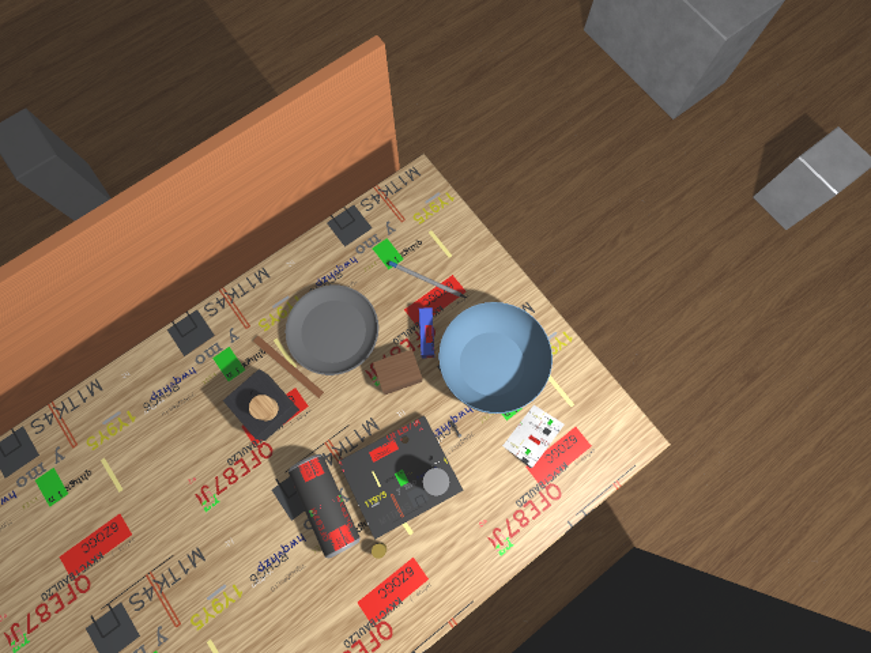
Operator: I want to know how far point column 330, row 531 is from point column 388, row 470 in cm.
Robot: 11 centimeters
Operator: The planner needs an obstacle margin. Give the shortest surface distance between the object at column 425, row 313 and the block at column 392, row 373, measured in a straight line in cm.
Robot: 1 centimeter
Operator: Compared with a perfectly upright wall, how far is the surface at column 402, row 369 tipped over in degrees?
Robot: 90 deg
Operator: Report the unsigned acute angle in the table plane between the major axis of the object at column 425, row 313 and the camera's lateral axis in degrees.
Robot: 87 deg
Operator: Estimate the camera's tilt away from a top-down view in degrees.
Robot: 15 deg
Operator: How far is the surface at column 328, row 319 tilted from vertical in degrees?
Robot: 90 deg
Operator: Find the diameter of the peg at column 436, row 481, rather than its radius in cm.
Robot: 4 centimeters
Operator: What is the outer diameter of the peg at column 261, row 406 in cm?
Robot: 3 centimeters
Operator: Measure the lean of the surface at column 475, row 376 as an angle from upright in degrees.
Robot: 90 deg
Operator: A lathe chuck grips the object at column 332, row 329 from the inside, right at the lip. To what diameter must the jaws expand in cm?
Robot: 14 centimeters
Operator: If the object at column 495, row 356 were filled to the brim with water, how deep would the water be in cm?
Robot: 6 centimeters
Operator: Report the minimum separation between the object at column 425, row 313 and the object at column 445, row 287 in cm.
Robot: 4 centimeters
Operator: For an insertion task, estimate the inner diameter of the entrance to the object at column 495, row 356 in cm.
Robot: 16 centimeters
